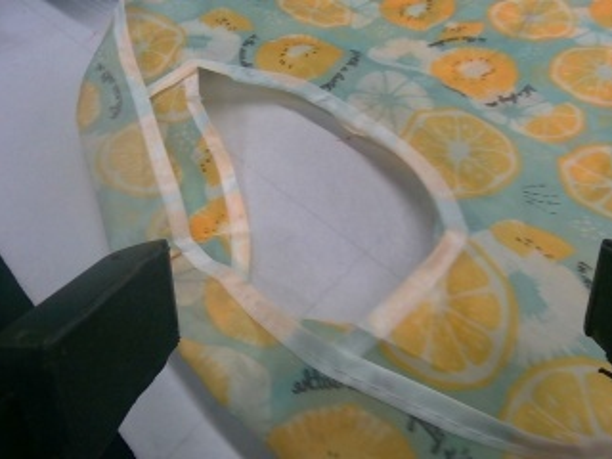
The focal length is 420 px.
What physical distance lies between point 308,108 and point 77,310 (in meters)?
0.182

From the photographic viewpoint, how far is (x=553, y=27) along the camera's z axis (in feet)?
0.751

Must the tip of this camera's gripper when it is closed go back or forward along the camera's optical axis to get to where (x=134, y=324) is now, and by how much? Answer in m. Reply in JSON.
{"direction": "back", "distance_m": 0.035}

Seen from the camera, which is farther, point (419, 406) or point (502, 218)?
point (502, 218)

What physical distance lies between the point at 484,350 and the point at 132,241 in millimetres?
127

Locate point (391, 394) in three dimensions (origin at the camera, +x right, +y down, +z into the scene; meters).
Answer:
(0.021, 0.040, 0.100)

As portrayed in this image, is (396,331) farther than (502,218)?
No

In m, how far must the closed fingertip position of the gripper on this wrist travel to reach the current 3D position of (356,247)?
0.061

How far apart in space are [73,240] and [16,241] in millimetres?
30

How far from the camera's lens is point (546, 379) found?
10.8 cm

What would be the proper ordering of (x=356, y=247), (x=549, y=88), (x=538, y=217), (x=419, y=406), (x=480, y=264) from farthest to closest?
(x=549, y=88) > (x=356, y=247) > (x=538, y=217) > (x=480, y=264) > (x=419, y=406)

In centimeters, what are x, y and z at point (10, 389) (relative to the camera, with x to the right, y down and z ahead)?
(-3.8, 2.1, 5.7)

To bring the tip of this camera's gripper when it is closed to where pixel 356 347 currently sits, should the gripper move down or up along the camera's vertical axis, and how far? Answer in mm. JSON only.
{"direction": "down", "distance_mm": 24}

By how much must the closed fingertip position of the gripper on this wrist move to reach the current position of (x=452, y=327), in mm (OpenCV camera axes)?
(22, 21, 2)

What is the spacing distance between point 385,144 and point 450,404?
11.8cm

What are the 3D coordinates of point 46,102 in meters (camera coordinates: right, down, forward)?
(-0.159, -0.078, 0.269)

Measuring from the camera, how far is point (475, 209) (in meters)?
0.149

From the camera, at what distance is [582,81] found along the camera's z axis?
0.657 ft

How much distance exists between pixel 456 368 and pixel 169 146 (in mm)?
167

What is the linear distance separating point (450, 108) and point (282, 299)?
11.3cm

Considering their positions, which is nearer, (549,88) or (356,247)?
(356,247)

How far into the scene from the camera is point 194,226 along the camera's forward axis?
18.6 cm

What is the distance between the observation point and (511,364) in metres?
0.111

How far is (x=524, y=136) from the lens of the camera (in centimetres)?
17.9

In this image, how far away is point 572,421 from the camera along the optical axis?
10.1 cm

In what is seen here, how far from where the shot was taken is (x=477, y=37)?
0.772 ft

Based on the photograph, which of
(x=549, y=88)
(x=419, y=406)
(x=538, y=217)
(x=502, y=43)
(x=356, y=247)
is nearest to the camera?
(x=419, y=406)
